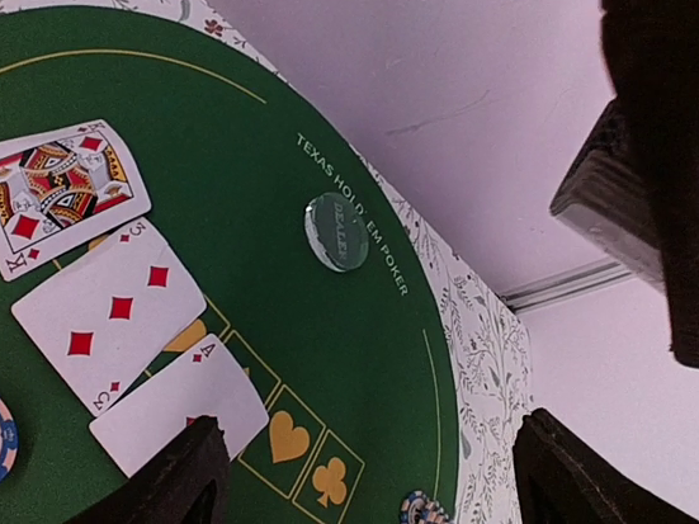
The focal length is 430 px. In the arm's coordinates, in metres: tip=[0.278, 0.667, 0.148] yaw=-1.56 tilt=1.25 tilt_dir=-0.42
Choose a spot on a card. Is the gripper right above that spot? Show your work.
Card: at (47, 190)
Going straight down, the gripper lands at: (147, 438)
Offset right in the image ≈ -0.077 m
Offset up in the image ≈ 0.091 m
Image right, in the arm's axes = (cos(yaw), sin(yaw)) = (cos(-1.56), sin(-1.56)) = (0.011, -1.000)
Image up, in the arm's axes = (-sin(yaw), cos(yaw)) = (1.000, 0.011)
Move = offset right · image right + offset up · image up = -0.077 · (0.011, -1.000) + 0.091 · (1.000, 0.011) = (0.090, 0.078) m
Goal = tip + move = (0.278, 0.667) + (0.090, 0.078) = (0.368, 0.745) m
Distance to move = √(0.090² + 0.078²) = 0.119 m
Lined up (within 0.02 m)? 0.119 ≥ 0.02, so no
